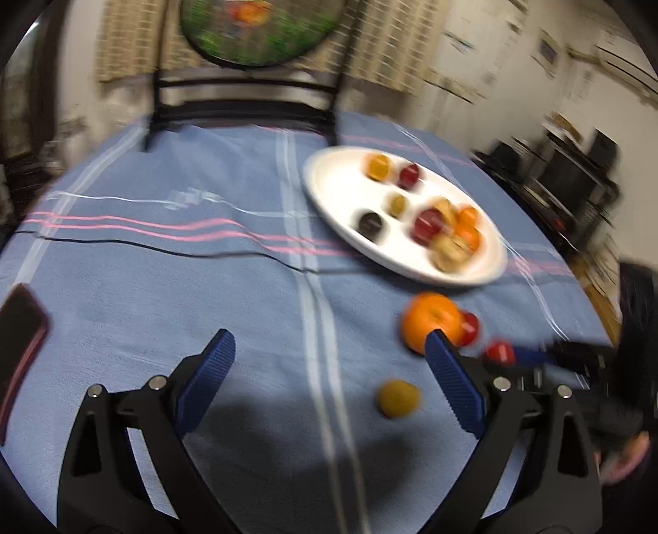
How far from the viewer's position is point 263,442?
109 mm

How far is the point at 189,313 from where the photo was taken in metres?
0.153

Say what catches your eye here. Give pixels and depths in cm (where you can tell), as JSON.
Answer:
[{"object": "held tomato", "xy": [500, 353], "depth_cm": 14.4}, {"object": "dark phone", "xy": [19, 327]}, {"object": "yellow fruit", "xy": [397, 398], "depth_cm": 12.9}, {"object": "orange", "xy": [429, 318], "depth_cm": 15.8}]

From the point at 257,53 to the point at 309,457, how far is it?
52.0cm

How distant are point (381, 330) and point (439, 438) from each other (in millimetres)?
94

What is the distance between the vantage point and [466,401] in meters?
0.068

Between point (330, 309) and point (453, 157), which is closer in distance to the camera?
point (330, 309)

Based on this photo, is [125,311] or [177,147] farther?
[177,147]

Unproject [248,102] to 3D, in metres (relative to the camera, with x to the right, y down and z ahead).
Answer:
(-0.147, -0.287, 0.377)

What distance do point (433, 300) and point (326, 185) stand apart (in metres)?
0.178

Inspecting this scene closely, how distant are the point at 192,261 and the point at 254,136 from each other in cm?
29.4

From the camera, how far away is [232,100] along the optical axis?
0.367 meters

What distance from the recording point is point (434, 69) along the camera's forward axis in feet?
2.841

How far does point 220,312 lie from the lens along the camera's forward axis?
16.1 cm

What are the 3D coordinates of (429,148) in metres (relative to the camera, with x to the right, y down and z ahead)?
(0.237, -0.264, 0.518)

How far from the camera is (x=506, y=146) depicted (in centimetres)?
96.3

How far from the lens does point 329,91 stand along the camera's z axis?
39.6cm

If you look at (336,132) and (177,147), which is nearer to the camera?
(177,147)
